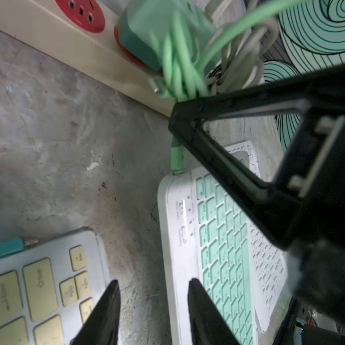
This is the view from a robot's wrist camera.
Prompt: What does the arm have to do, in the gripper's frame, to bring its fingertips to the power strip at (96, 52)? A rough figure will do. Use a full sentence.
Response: To bring the fingertips to the power strip at (96, 52), the gripper must move 0.04 m to the left, 0.10 m up and 0.11 m forward.

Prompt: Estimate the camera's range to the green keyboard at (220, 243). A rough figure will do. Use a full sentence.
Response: The z-distance from the camera to the green keyboard at (220, 243) is 0.17 m.

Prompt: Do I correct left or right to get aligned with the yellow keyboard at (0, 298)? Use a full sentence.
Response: Horizontally, the yellow keyboard at (0, 298) is offset from the gripper to the left.

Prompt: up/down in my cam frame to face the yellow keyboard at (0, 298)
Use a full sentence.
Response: Per the wrist feed, pointing the jaws at the yellow keyboard at (0, 298) needs a move down.

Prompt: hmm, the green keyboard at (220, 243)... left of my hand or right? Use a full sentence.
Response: The lateral correction needed for the green keyboard at (220, 243) is to the right.

